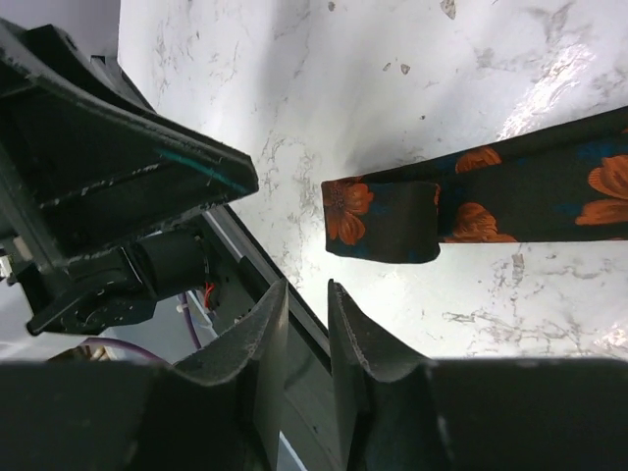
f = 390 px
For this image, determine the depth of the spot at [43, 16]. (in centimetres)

The spot at [43, 16] sits about 43.2 cm away.

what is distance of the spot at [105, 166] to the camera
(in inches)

About 5.9 in from the camera.

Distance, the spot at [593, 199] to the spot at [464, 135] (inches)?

Around 2.5 in, point to point.

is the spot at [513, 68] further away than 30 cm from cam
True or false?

False

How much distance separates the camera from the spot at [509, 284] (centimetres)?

Somewhere near 19.0 cm.

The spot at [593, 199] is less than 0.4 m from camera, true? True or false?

True

